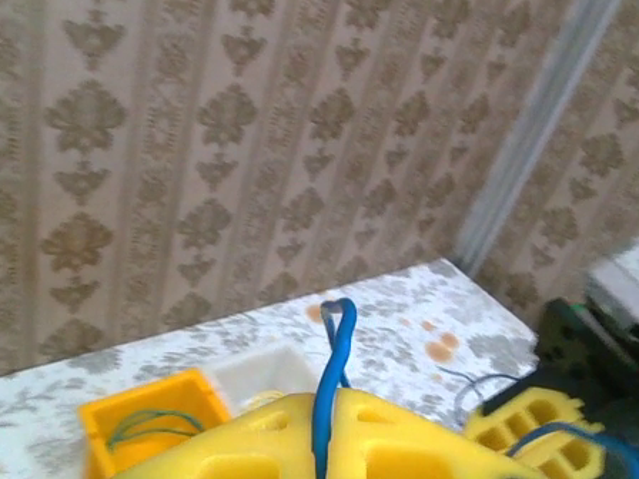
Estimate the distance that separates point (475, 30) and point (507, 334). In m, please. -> 0.474
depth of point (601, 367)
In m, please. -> 0.233
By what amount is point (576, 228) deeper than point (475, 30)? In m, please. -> 0.184
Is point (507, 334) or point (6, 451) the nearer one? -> point (6, 451)
